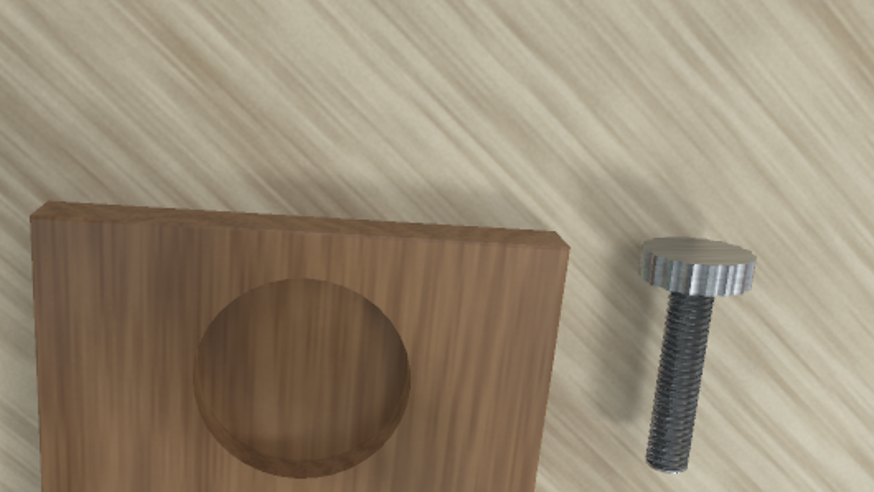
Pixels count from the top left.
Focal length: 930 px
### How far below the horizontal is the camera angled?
73°.

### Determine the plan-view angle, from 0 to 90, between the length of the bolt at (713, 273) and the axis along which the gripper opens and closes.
88°.

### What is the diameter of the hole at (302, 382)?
39 mm.

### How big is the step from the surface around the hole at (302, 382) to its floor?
7 mm.

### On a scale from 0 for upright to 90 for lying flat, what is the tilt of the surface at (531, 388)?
90°.

